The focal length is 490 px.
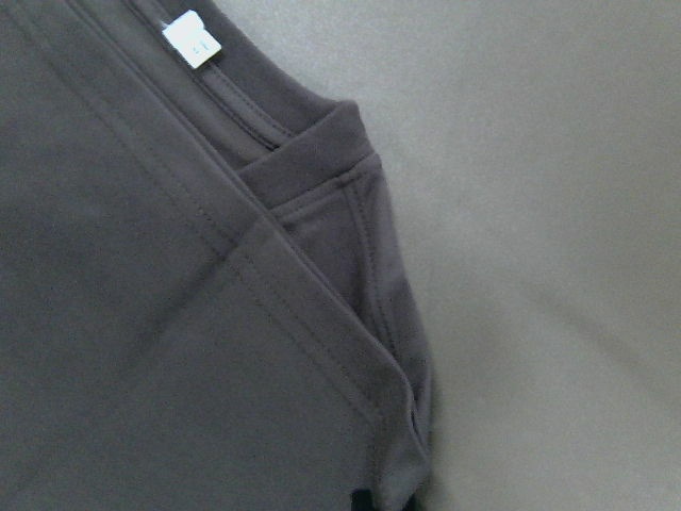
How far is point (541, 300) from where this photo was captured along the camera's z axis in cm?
15.5

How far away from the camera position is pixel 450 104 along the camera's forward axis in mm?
161

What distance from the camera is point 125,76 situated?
16.5 centimetres

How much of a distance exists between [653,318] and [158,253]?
15.9 centimetres

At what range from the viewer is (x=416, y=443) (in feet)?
0.492

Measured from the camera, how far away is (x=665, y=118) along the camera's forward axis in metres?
0.157

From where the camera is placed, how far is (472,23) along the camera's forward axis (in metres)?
0.162

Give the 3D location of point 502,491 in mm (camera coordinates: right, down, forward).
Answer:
(50, 74, 153)

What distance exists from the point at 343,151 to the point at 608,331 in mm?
101

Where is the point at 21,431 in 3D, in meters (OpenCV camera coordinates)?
(-0.107, 0.059, 0.163)

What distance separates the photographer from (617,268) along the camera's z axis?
0.507 ft

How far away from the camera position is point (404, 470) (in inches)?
5.92

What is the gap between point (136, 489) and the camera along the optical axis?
0.523 ft

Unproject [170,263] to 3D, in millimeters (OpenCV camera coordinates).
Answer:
(-56, 3, 162)

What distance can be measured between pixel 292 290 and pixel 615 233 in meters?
0.104

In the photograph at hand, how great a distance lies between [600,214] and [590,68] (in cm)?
4.8

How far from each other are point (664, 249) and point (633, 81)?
5.5 cm

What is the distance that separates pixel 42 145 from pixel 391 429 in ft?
0.491
